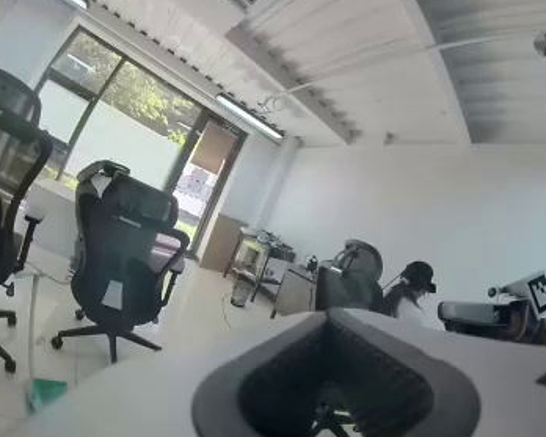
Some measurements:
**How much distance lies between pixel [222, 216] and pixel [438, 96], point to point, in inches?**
About 231.0 inches

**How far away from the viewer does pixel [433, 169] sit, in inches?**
About 148.0 inches

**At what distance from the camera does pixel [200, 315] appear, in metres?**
About 4.190 metres

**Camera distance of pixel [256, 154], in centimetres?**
About 716.9 centimetres

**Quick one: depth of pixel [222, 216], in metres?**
About 6.722 metres

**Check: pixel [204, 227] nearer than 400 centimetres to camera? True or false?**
False

